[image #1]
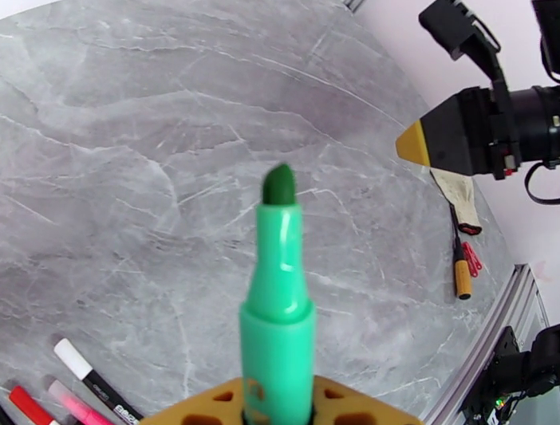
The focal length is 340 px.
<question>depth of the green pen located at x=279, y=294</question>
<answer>55 mm.</answer>
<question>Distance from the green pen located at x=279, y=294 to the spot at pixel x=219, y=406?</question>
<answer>39 mm.</answer>
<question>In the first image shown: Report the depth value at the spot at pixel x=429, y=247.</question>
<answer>419 mm.</answer>
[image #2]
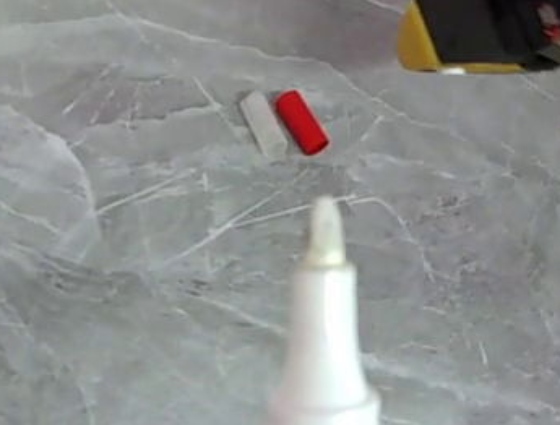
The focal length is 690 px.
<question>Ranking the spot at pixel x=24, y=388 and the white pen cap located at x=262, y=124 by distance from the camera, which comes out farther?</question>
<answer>The white pen cap located at x=262, y=124.</answer>
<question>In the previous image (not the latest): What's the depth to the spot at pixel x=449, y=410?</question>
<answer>329 mm.</answer>
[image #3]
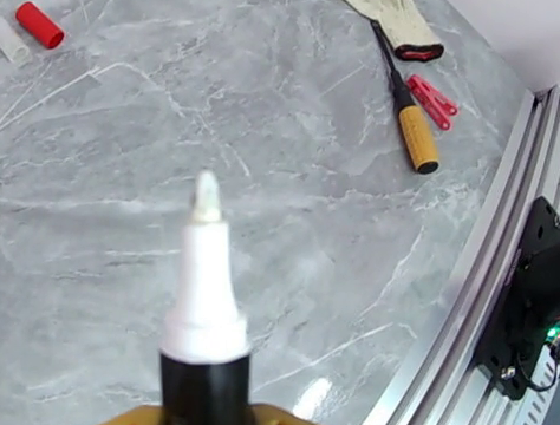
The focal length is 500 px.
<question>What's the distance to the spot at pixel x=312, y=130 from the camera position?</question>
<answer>362 mm.</answer>
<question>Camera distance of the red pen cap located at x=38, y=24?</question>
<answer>287 mm.</answer>
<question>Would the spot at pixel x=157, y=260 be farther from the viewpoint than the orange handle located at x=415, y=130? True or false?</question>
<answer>False.</answer>
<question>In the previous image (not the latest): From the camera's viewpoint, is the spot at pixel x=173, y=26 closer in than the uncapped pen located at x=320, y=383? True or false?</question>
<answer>False.</answer>
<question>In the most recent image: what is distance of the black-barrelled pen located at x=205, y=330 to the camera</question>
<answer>69 mm.</answer>
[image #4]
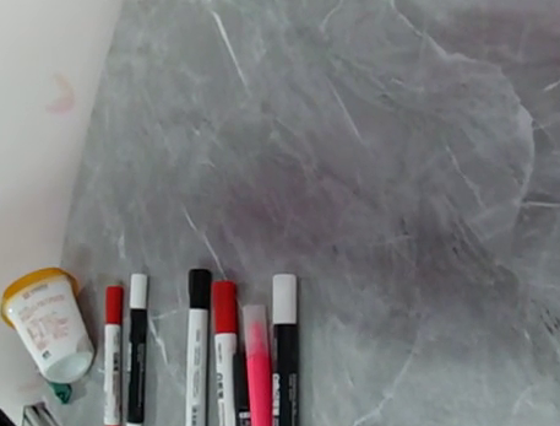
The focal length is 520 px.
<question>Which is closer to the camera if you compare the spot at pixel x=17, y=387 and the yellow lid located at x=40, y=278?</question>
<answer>The yellow lid located at x=40, y=278.</answer>
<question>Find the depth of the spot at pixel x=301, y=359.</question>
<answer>321 mm.</answer>
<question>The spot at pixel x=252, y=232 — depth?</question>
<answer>376 mm.</answer>
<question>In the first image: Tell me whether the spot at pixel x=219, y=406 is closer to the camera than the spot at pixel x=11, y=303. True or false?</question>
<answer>True.</answer>
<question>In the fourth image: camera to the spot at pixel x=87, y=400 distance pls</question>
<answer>522 mm.</answer>
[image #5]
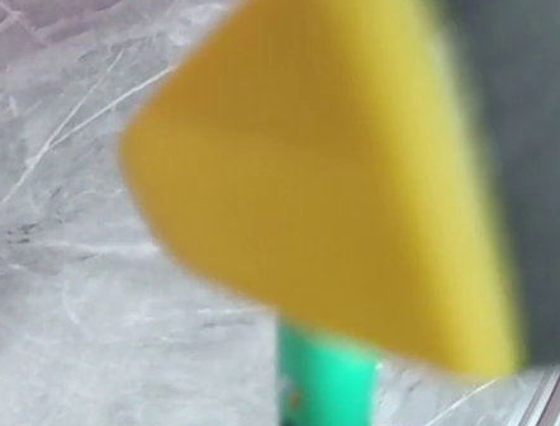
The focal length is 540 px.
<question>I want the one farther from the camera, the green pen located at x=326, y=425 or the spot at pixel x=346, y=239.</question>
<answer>The green pen located at x=326, y=425.</answer>
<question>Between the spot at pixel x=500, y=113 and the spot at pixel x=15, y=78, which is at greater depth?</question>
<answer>The spot at pixel x=15, y=78.</answer>
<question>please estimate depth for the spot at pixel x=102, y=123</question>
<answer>246 mm.</answer>
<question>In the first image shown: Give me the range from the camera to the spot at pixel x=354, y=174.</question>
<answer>405 mm.</answer>
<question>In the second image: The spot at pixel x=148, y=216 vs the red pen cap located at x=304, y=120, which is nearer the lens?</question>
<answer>The spot at pixel x=148, y=216.</answer>
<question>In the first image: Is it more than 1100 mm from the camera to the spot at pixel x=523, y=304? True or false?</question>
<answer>False.</answer>
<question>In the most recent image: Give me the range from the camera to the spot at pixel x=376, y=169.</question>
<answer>30 mm.</answer>
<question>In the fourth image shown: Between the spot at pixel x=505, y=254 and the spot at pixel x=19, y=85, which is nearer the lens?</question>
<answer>The spot at pixel x=505, y=254.</answer>
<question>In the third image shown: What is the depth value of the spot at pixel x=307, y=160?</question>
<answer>351 mm.</answer>
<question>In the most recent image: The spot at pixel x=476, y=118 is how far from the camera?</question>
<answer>28 mm.</answer>
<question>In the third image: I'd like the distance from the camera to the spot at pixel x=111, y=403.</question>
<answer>246 mm.</answer>
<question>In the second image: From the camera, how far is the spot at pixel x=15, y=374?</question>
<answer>278 mm.</answer>
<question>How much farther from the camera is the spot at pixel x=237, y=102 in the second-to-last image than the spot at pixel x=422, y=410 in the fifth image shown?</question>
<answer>145 mm.</answer>
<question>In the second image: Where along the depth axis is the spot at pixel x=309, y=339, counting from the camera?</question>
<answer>71 mm.</answer>
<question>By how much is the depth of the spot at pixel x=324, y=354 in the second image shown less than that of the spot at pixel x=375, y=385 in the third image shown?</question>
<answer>243 mm.</answer>
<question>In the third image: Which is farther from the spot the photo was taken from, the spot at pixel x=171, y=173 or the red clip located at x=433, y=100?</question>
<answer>The red clip located at x=433, y=100.</answer>
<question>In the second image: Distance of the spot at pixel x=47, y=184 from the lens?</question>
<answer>328 mm.</answer>
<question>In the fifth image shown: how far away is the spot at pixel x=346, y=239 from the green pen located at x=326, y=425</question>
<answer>46 mm.</answer>
